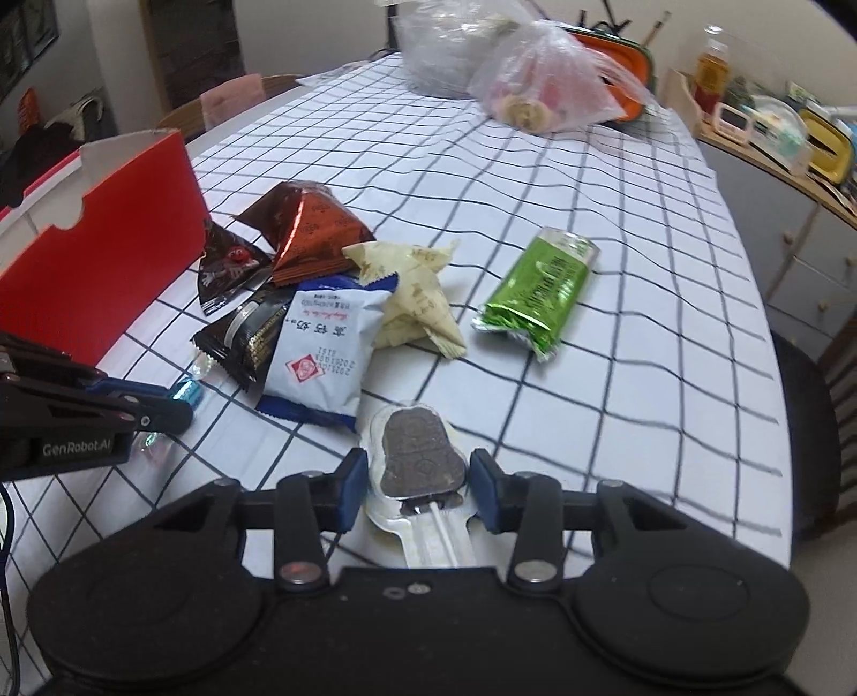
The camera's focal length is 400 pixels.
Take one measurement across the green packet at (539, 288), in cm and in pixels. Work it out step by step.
True size ≈ 4.4 cm
Edge pixels: (508, 272), (573, 305)
Apparent size = √((573 - 508)² + (305 - 272)²) = 73 px
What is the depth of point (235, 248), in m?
0.25
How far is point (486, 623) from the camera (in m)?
0.05
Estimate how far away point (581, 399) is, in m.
0.20
